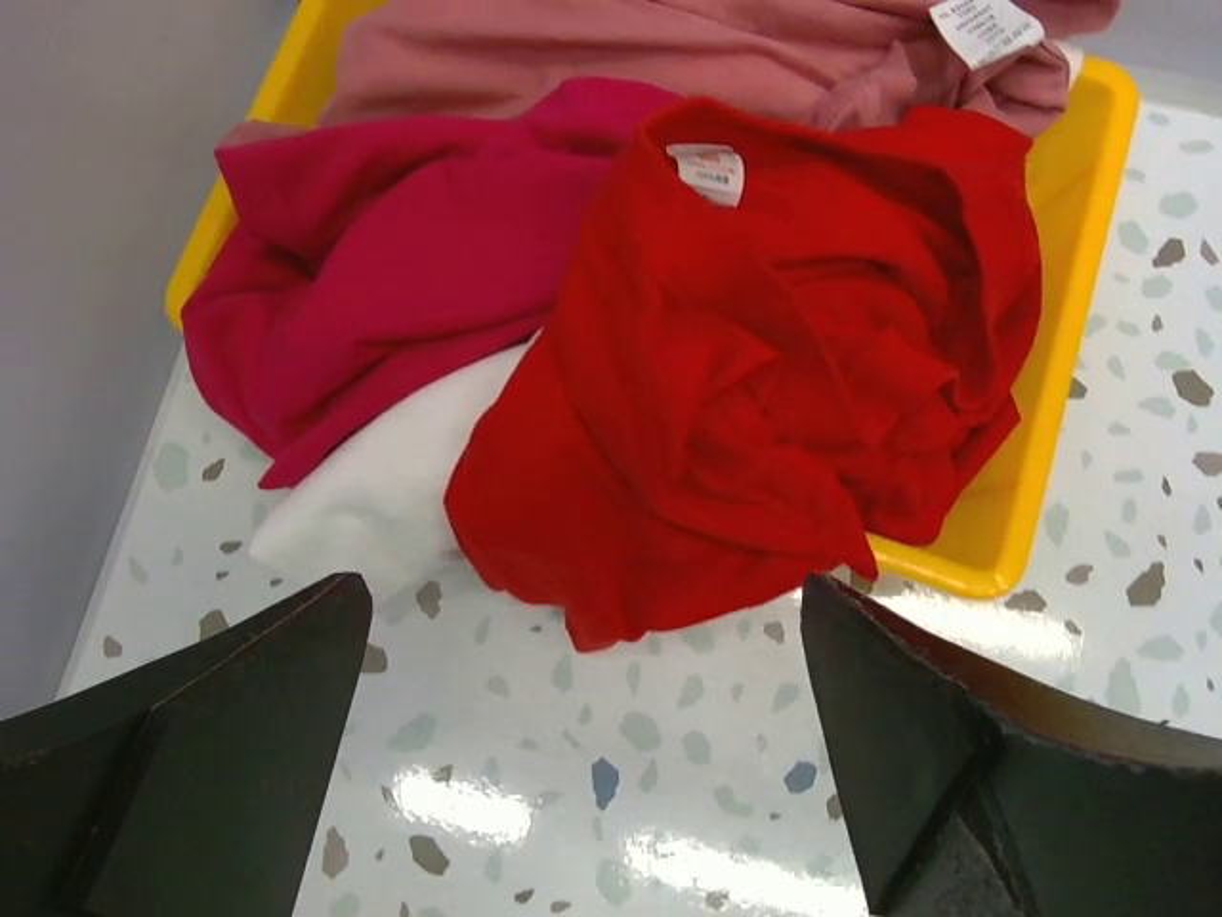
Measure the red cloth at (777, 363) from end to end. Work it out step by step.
Real size ≈ 20.8 cm
Edges: (635, 636), (903, 123)
Apparent size = √((903 − 635)² + (636 − 123)²) = 579 px
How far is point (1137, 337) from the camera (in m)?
0.37
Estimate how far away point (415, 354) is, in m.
0.27
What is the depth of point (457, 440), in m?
0.26
